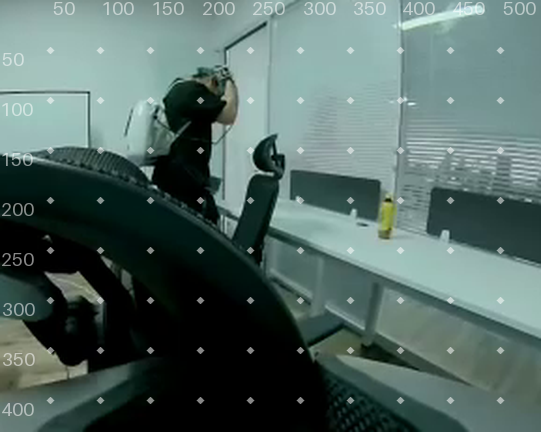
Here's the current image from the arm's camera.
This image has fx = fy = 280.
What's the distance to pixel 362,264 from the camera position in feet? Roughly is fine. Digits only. 3
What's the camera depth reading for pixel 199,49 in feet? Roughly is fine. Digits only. 10
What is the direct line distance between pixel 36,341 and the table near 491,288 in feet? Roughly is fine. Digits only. 8
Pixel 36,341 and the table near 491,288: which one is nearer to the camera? table near 491,288
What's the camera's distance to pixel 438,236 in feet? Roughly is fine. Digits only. 4
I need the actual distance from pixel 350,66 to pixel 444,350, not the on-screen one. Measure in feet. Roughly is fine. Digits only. 6
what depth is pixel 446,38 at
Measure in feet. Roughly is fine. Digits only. 4
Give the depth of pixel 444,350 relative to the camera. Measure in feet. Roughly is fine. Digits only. 5
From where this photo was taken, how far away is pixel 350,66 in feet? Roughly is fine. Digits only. 5
